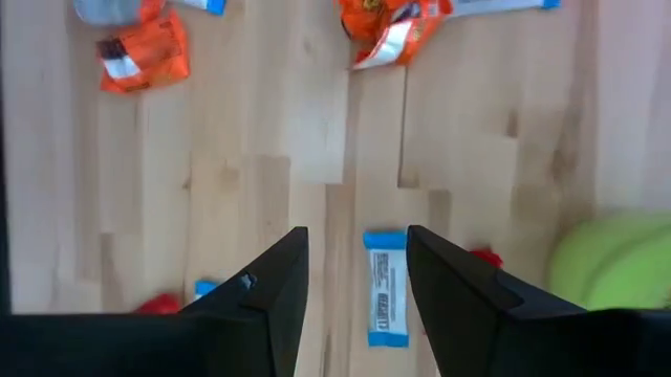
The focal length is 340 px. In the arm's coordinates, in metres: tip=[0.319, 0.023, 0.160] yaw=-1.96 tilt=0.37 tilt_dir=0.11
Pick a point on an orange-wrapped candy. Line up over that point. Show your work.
Orange-wrapped candy: pixel (392, 25)
Spot straight below the gripper: (385, 202)
Error right in the picture: about 0.006 m
Error up in the picture: about 0.122 m
Picture right, in the arm's axes = (cos(yaw), sin(yaw)) = (cos(-1.96), sin(-1.96)) = (-0.379, -0.925)
Picture up, in the arm's axes = (-sin(yaw), cos(yaw)) = (0.925, -0.379)
Move = error right * picture right + error up * picture up = 0.006 * (-0.379, -0.925) + 0.122 * (0.925, -0.379) = (0.111, -0.052) m
Target = tip + move = (0.319, 0.023) + (0.111, -0.052) = (0.430, -0.029) m
Distance to move = sqrt(0.111^2 + (-0.052)^2) = 0.123 m
Lined up to begin with (within 0.02 m)? 0.123 >= 0.02, so no
